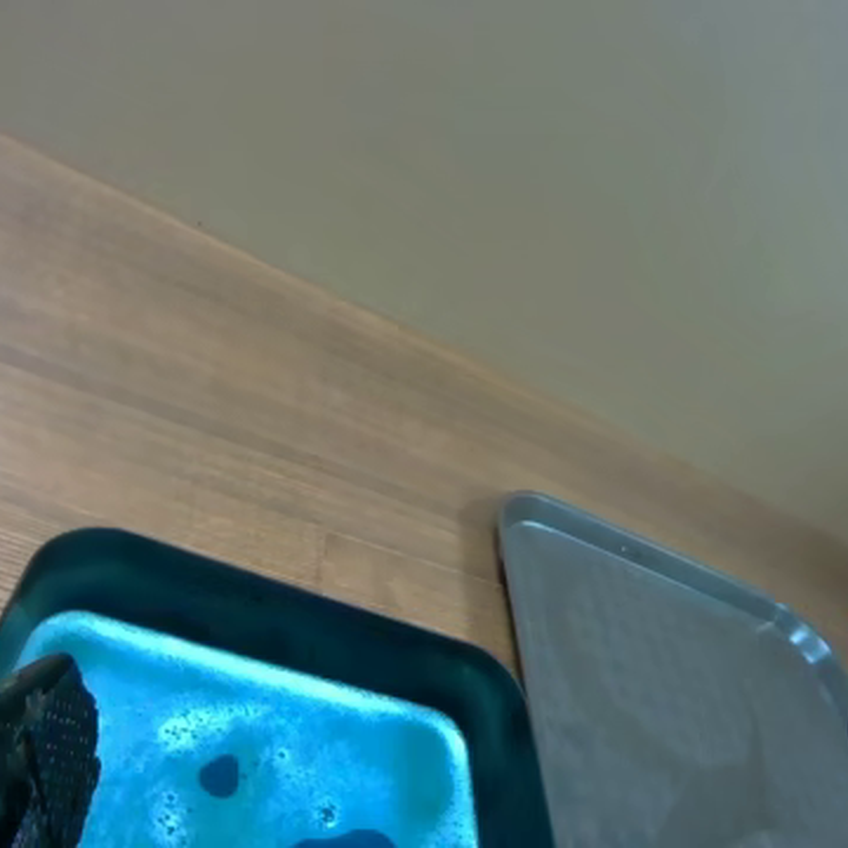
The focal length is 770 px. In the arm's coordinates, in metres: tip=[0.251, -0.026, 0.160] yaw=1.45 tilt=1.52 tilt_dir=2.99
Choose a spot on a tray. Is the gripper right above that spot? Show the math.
Tray: pixel (691, 693)
Where the gripper would land: below the image
Error right in the image ≈ 0.251 m
Error up in the image ≈ 0.241 m
Image right, in the arm's axes = (cos(yaw), sin(yaw)) = (cos(1.45), sin(1.45)) = (0.121, 0.993)
Image up, in the arm's axes = (-sin(yaw), cos(yaw)) = (-0.993, 0.121)
Move = error right × image right + error up × image up = 0.251 × (0.121, 0.993) + 0.241 × (-0.993, 0.121) = (-0.209, 0.278) m
Target = tip + move = (0.251, -0.026) + (-0.209, 0.278) = (0.042, 0.252) m
Length of the move = √((-0.209)² + 0.278²) = 0.348 m
Lined up (within 0.02 m)? 0.348 ≥ 0.02, so no
